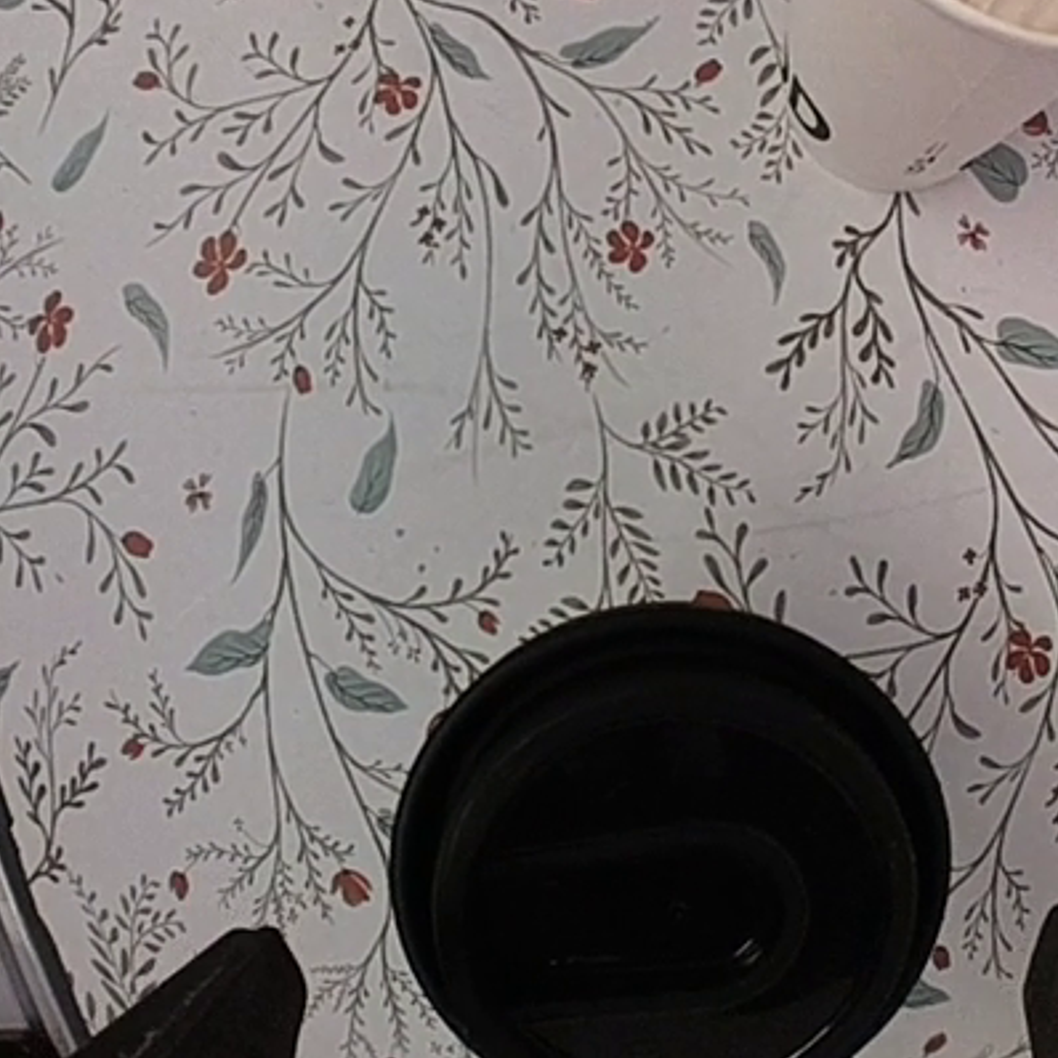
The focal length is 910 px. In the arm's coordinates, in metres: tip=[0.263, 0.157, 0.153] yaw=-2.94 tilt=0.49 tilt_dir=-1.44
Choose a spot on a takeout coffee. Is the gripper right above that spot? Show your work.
Takeout coffee: pixel (671, 846)
Going straight down, the gripper lands at: (650, 899)
Offset right in the picture ≈ 0.003 m
Offset up in the picture ≈ 0.008 m
Picture right, in the arm's axes = (cos(yaw), sin(yaw)) = (cos(-2.94), sin(-2.94)) = (-0.980, -0.200)
Picture up, in the arm's axes = (-sin(yaw), cos(yaw)) = (0.200, -0.980)
Move = offset right × picture right + offset up × picture up = 0.003 × (-0.980, -0.200) + 0.008 × (0.200, -0.980) = (-0.001, -0.008) m
Goal = tip + move = (0.263, 0.157) + (-0.001, -0.008) = (0.262, 0.149) m
Length of the move = √((-0.001)² + (-0.008)²) = 0.008 m
Lined up (within 0.02 m)? 0.008 < 0.02, so yes
